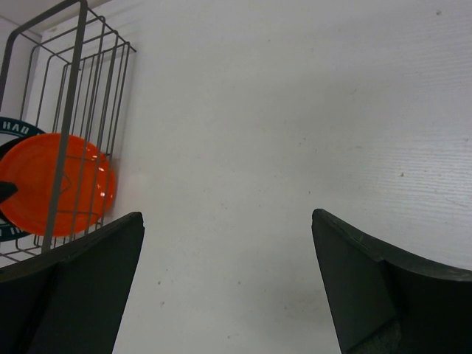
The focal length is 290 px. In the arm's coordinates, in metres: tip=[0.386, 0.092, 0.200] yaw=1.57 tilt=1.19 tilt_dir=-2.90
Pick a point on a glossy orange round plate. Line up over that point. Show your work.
Glossy orange round plate: pixel (28, 165)
Spot straight below the gripper: (323, 233)
Gap right in the image ≈ -0.376 m
Gap up in the image ≈ 0.106 m
Image right, in the arm's axes = (cos(yaw), sin(yaw)) = (cos(1.57), sin(1.57)) = (0.001, 1.000)
Image up, in the arm's axes = (-sin(yaw), cos(yaw)) = (-1.000, 0.001)
Move = gap right × image right + gap up × image up = -0.376 × (0.001, 1.000) + 0.106 × (-1.000, 0.001) = (-0.106, -0.376) m
New position = tip + move = (0.386, 0.092) + (-0.106, -0.376) = (0.280, -0.284) m
Distance to move = √((-0.106)² + (-0.376)²) = 0.391 m
Already lined up (within 0.02 m)? 0.391 ≥ 0.02, so no
